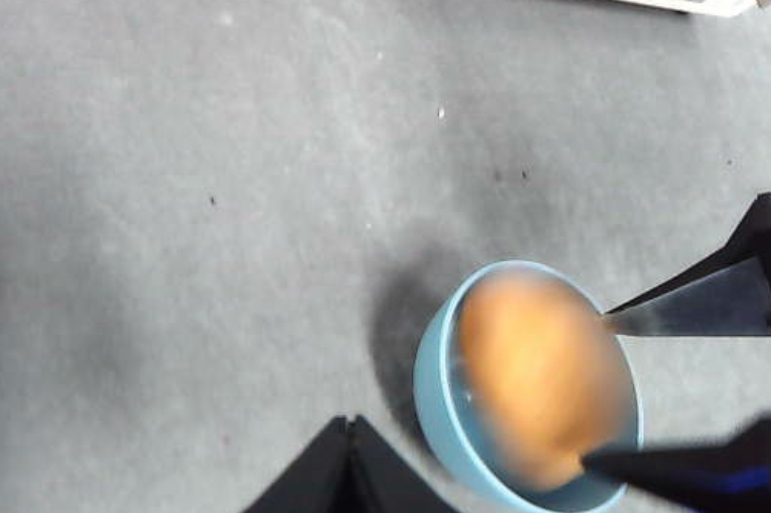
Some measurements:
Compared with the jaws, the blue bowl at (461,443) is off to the right.
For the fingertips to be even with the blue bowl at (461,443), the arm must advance 14.9 cm.
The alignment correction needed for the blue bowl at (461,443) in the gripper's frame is 4.7 cm to the right and 8.9 cm down.
